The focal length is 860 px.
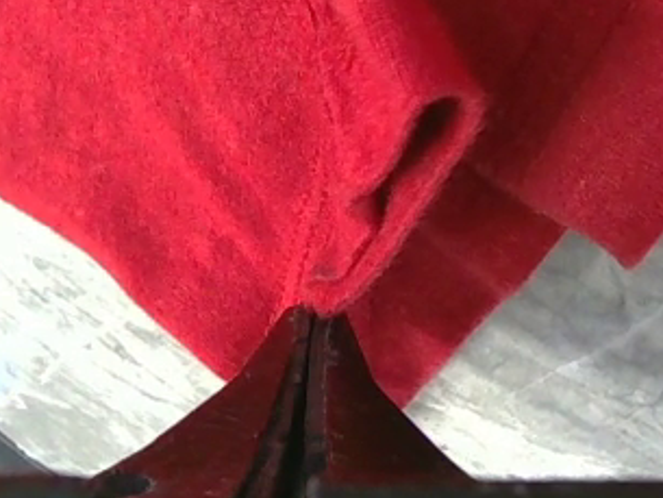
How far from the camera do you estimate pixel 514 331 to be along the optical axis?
0.489ft

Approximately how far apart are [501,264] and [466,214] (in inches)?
0.42

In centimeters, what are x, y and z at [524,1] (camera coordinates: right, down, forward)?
(2.3, -2.9, 9.8)

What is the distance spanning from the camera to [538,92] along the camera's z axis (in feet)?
0.344

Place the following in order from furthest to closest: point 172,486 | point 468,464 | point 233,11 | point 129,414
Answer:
point 129,414, point 468,464, point 233,11, point 172,486

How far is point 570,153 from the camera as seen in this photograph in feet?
0.353

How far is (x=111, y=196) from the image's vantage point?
0.185m

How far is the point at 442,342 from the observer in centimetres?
15.1

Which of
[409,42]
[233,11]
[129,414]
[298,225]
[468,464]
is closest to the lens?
[409,42]

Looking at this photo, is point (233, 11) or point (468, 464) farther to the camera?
point (468, 464)

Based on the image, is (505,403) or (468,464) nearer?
(505,403)

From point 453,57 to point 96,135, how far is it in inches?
3.78

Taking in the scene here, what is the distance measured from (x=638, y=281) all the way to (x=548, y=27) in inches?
1.77

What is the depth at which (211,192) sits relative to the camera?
6.36 inches

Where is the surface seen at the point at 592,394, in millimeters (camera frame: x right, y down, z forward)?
(45, 25, 149)

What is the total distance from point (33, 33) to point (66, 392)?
19.6cm

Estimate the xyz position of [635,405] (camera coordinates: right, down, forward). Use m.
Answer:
(0.051, 0.026, 0.144)

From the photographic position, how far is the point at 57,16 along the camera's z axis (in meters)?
0.153

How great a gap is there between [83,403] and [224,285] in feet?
0.536

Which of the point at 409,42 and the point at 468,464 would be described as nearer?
the point at 409,42

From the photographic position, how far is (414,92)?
98 mm

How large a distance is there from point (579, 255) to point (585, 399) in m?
0.035

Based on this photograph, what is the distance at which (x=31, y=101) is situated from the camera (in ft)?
0.579
